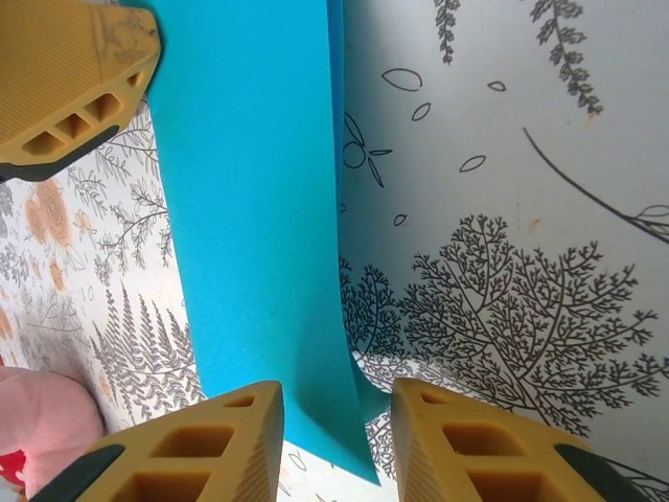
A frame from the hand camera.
Input: How far back from the lens is the paper at pixel (262, 209) in inches? Return JSON.
Output: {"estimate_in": 4.6}
Input: Seen from the camera, which is farther off, the surface at (481, 302) or the surface at (633, 110)? Return JSON.
Output: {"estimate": "surface at (481, 302)"}
Input: So how far away from us is the surface at (296, 159) in this picture in inches? Return JSON.
Output: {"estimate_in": 4.1}
Input: Camera-to-surface at (33, 396) range in inches? Return JSON.
Output: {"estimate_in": 10.4}
Input: Depth of the surface at (230, 224) from the viewer in inches? Return JSON.
Output: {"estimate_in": 5.0}
Input: Which is closer to the camera if you compare the surface at (60, 443) and the surface at (594, 22)? Return JSON.
Output: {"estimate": "surface at (594, 22)"}
